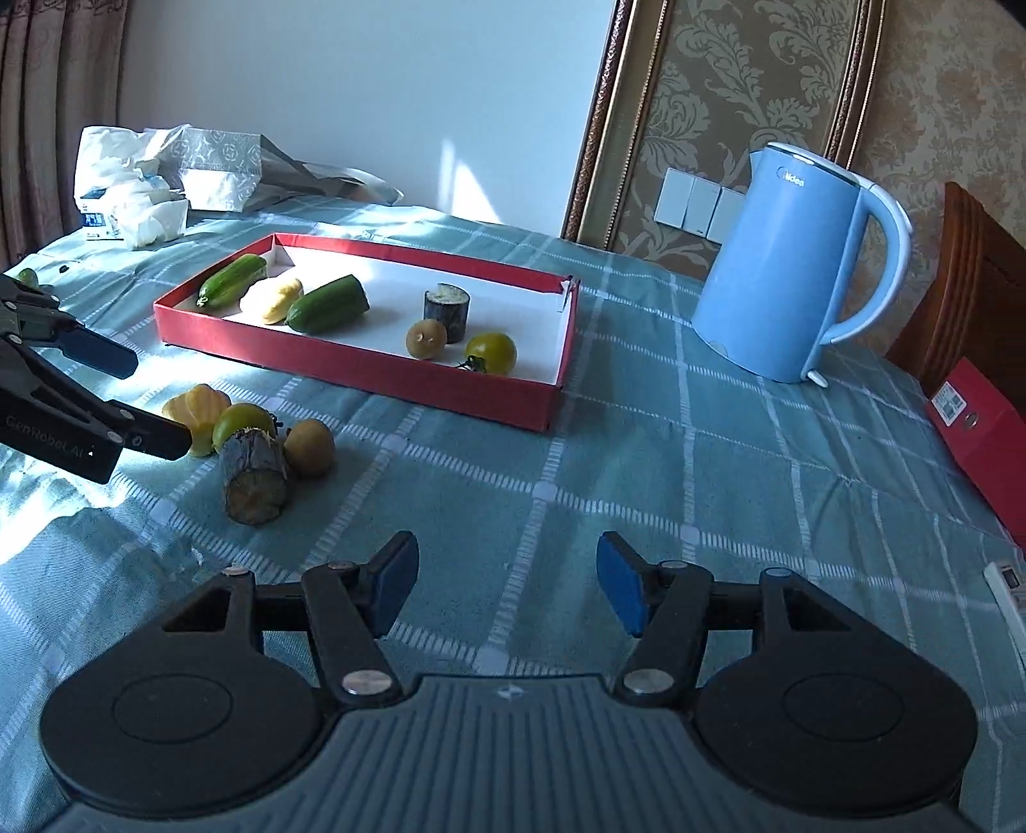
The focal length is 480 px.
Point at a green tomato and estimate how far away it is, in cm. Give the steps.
Position in the image: (489, 351)
Opposite edges: (465, 354), (516, 354)
Size in pixels = 516 − 465 = 51 px
Real size ≈ 3.4 cm
Distance = focal length × real size / size in pixels = 480 × 3.4 / 51 = 32.0 cm
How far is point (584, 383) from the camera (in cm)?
36.1
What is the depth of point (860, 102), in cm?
45.6
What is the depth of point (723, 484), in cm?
29.7
